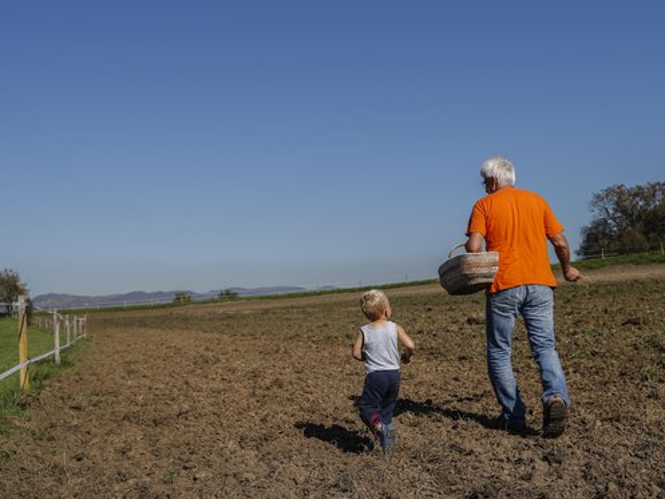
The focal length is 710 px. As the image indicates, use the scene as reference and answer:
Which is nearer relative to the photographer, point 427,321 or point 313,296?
point 427,321

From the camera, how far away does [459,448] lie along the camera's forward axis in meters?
5.26

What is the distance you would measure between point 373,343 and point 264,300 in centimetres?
6157

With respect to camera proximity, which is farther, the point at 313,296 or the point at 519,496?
the point at 313,296

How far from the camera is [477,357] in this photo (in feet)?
34.7

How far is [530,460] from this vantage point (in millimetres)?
4858

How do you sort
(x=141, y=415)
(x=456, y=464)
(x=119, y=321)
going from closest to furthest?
(x=456, y=464) → (x=141, y=415) → (x=119, y=321)

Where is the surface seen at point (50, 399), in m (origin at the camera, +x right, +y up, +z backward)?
(-3.67, -1.95, -9.23)

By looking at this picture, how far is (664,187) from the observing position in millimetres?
73843

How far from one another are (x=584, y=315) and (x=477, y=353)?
160 inches

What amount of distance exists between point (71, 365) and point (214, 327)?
13609 mm

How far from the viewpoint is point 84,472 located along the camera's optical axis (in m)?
5.45

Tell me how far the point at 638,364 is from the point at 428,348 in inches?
172

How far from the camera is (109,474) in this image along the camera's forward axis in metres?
5.32

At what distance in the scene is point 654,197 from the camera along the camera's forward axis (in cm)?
7385

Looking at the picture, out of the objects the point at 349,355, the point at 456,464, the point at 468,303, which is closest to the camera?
the point at 456,464

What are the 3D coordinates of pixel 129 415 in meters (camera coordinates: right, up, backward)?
(-2.22, -1.81, -7.74)

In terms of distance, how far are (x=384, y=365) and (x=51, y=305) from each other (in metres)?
13.5

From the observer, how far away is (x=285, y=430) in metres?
6.46

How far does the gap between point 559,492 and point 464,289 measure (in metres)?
1.93

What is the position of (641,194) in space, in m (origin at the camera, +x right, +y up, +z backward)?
(32.64, 5.79, -74.60)

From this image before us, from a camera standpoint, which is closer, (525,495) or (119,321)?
(525,495)

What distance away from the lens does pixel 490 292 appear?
5675 mm
